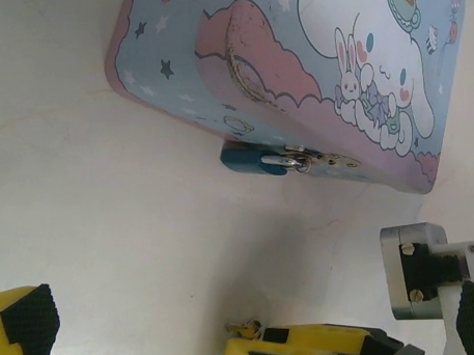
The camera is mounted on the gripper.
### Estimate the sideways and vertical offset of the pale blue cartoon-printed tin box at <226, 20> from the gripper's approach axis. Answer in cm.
left 0.8 cm / up 5.7 cm

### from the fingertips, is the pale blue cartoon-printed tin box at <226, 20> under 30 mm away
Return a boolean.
false

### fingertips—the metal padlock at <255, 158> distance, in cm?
10.7 cm

